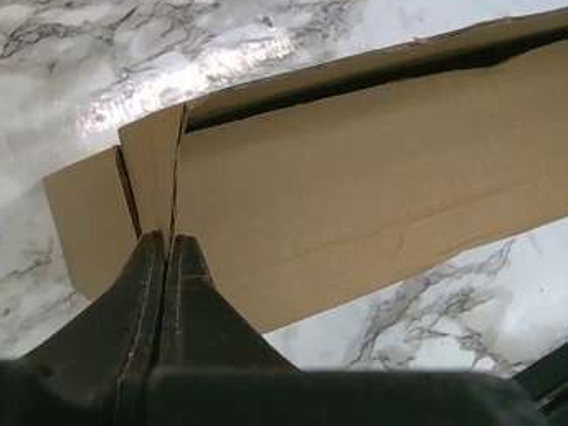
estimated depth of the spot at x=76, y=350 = 8.0 centimeters
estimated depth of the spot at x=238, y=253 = 19.2 centimeters
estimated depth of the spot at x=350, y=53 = 41.1 centimeters
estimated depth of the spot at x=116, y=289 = 10.5 centimeters
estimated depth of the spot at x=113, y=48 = 34.5 centimeters
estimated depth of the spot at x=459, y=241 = 21.7 centimeters
